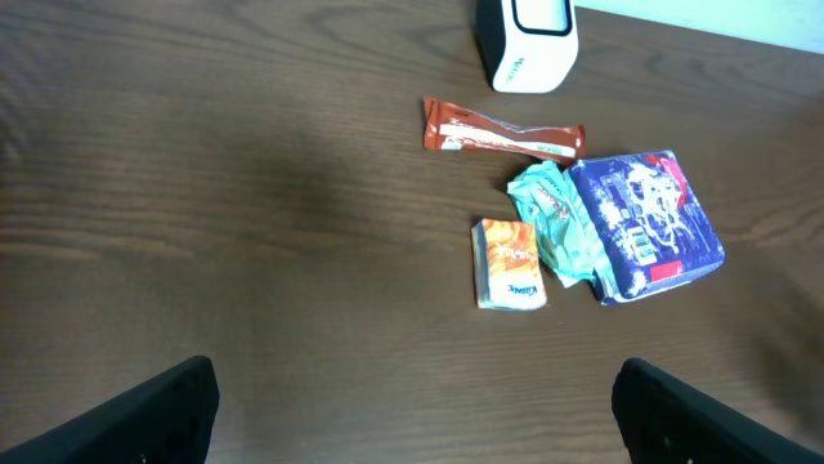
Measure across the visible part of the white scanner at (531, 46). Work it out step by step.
Actual size ≈ 10.2 cm
Edge pixels: (479, 46), (577, 46)
Apparent size = 577 − 479 = 98 px
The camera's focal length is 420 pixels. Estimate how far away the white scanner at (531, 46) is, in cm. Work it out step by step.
Depth = focal length × actual size / apparent size = 420 × 10.2 / 98 = 43.7 cm
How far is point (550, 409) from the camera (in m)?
0.339
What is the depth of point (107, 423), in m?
0.064
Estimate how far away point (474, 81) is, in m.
0.453
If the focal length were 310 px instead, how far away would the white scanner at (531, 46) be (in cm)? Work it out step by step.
Depth = focal length × actual size / apparent size = 310 × 10.2 / 98 = 32.3 cm
